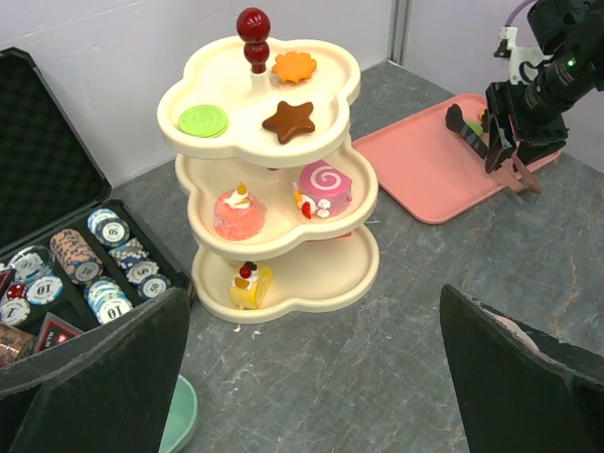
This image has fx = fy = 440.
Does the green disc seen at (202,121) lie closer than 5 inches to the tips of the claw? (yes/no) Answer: no
